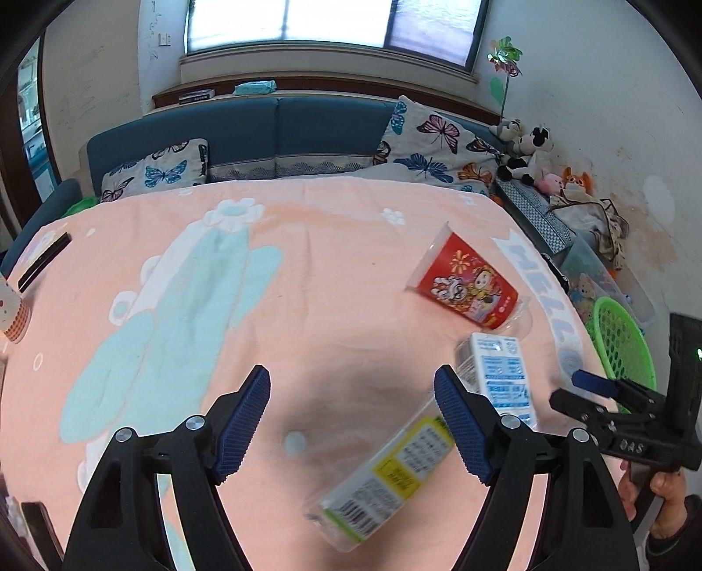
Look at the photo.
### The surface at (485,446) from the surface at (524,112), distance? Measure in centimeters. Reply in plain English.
Roughly 171.6 cm.

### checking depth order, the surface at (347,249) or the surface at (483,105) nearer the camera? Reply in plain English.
The nearer one is the surface at (347,249).

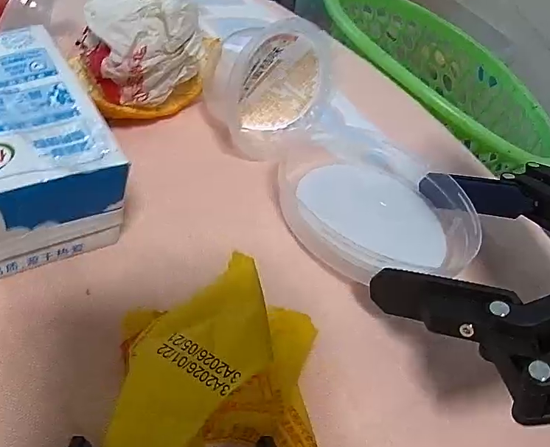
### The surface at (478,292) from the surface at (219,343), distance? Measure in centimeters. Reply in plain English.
Roughly 8.7 cm.

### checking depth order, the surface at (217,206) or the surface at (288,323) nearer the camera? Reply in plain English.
The nearer one is the surface at (288,323).

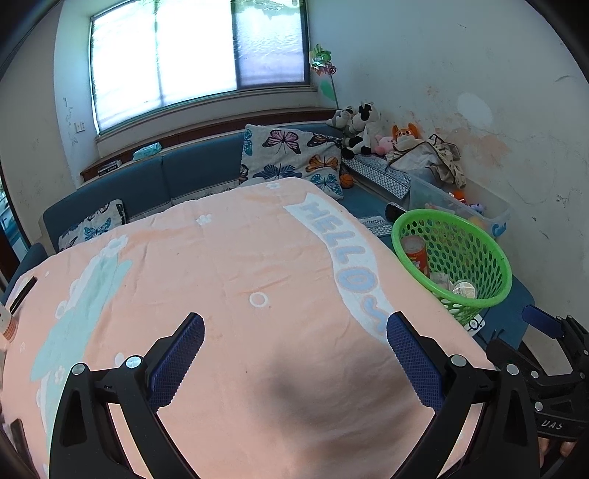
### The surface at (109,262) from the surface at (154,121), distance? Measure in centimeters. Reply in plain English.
Roughly 165.8 cm.

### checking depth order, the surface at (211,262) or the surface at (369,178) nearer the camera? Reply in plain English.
The nearer one is the surface at (211,262).

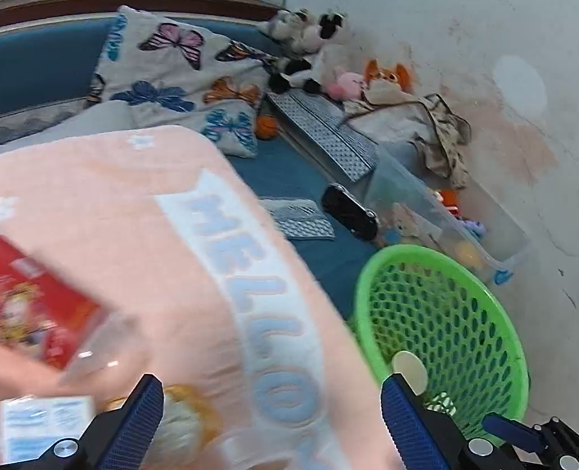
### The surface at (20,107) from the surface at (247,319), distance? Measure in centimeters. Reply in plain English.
Roughly 107.6 cm.

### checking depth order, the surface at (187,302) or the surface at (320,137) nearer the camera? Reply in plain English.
The nearer one is the surface at (187,302).

